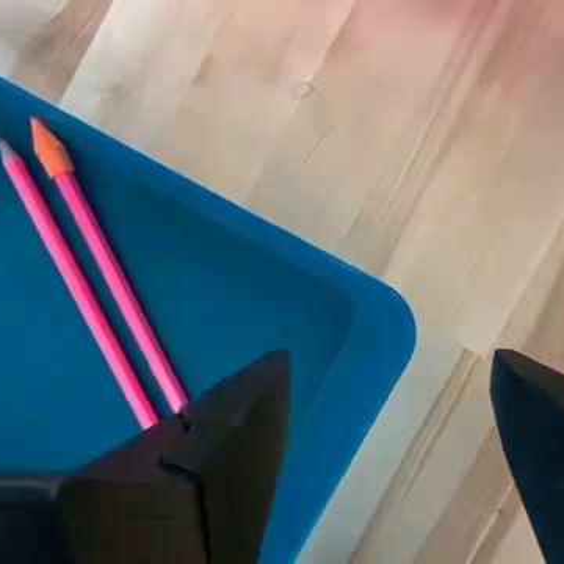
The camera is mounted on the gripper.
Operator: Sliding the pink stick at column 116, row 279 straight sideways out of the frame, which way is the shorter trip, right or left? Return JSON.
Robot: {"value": "left"}
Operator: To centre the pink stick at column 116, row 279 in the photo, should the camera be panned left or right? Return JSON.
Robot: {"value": "left"}
